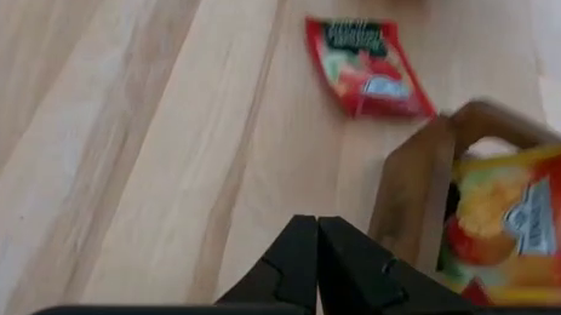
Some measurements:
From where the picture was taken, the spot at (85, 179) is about 16.2 centimeters away.
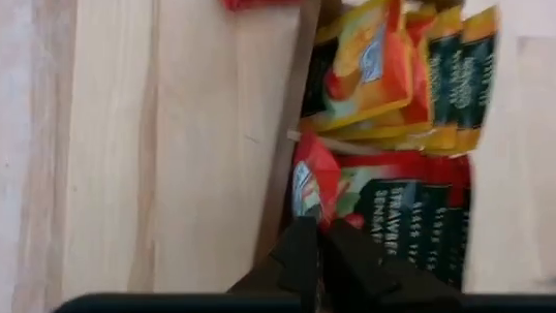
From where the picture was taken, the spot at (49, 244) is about 17.9 centimeters away.
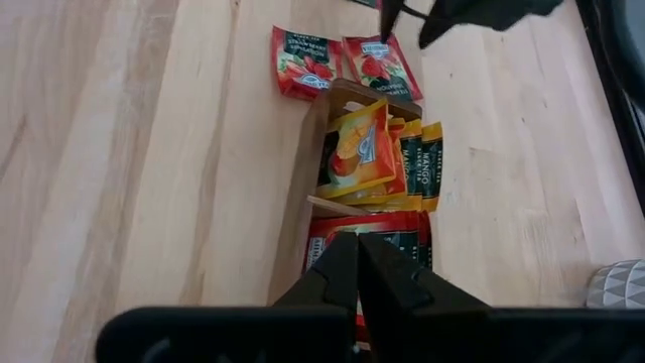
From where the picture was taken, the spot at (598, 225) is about 35.8 centimeters away.
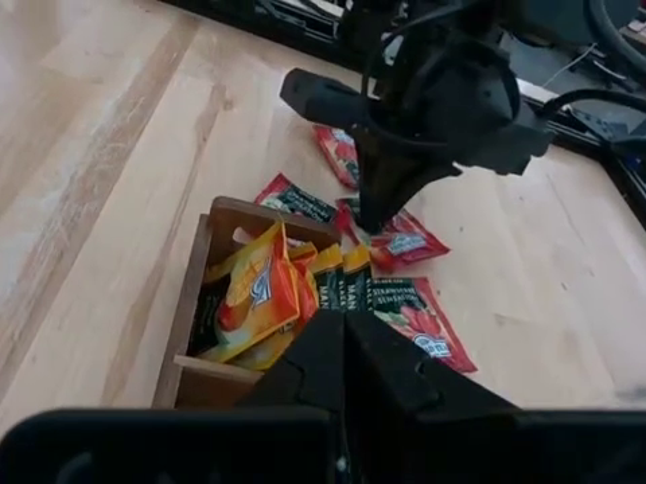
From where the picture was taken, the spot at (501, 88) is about 24.6 centimeters away.
